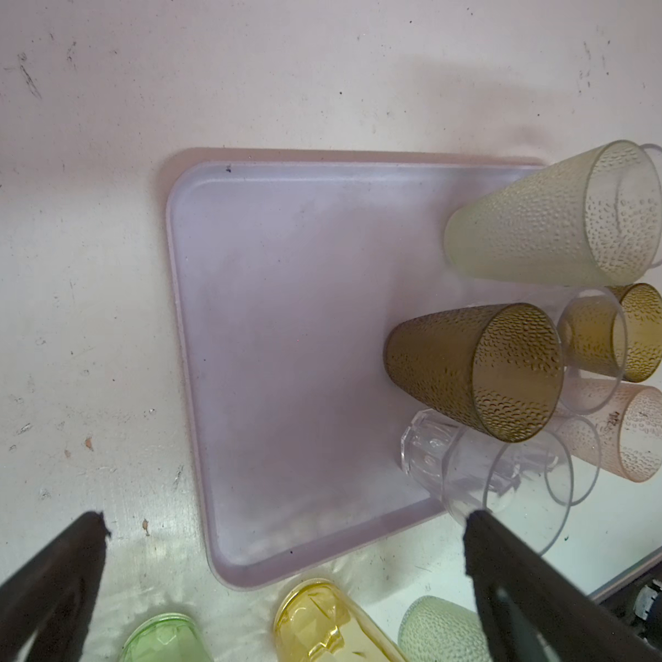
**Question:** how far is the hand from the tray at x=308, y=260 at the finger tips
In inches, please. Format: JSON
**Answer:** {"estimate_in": 7.8}

